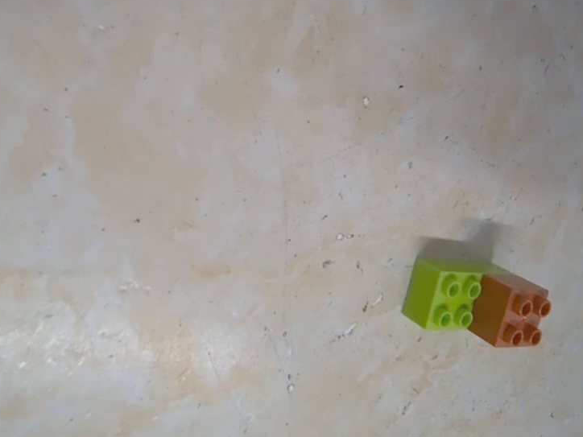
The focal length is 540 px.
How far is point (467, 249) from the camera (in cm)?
31.4
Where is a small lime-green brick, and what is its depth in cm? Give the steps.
Location: (445, 285)
Opposite edges: (410, 282), (473, 300)
Size in the image = √((473 - 410)² + (300 - 282)²) = 66 px
Actual size ≈ 3.5 cm
Depth = focal length × actual size / size in the image = 540 × 3.5 / 66 = 28.6 cm
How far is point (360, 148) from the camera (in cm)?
26.4
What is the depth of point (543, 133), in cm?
31.8
